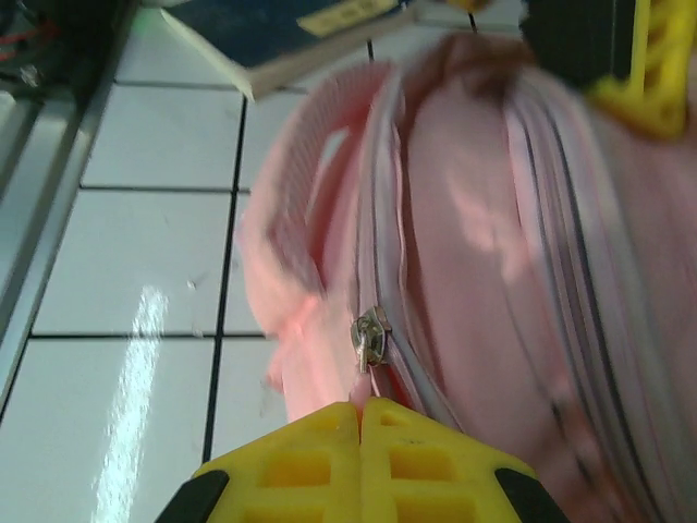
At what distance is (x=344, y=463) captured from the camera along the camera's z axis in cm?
6.5

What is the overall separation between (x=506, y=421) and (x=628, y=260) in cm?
4.9

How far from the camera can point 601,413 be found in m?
0.10

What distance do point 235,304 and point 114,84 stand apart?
8.14 inches

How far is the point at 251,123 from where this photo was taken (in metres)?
0.31

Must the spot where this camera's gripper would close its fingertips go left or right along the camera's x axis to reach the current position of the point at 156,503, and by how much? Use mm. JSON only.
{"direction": "left", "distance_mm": 91}

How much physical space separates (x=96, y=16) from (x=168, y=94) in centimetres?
9.8

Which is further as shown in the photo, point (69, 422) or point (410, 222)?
point (69, 422)

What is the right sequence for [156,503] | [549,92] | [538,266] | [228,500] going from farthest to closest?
[156,503]
[549,92]
[538,266]
[228,500]

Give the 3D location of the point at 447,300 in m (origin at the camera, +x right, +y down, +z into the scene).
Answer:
(0.026, 0.009, 0.115)

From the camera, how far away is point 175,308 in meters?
0.24

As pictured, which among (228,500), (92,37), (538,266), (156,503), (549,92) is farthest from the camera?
(92,37)

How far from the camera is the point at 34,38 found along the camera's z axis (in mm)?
324

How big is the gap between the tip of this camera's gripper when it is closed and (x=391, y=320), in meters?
0.03

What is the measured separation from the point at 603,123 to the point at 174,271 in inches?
8.72

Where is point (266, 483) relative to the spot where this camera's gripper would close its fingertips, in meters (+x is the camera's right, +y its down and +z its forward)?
(-0.014, -0.002, -0.030)

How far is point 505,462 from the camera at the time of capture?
6.4 cm

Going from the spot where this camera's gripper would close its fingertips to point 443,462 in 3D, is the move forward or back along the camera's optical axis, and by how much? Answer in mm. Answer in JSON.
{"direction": "back", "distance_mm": 23}

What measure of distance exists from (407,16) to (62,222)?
328mm

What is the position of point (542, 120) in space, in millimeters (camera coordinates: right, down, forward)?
(57, -43, 125)

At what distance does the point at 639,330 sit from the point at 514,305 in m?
0.03

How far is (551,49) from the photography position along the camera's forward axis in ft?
0.49

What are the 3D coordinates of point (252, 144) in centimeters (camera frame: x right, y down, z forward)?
(-6.8, -8.6, 30.3)

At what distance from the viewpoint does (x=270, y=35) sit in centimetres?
34.0

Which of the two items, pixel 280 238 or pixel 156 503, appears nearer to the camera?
pixel 280 238

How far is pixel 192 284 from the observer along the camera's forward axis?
24.8cm

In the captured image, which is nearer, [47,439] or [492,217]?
[492,217]
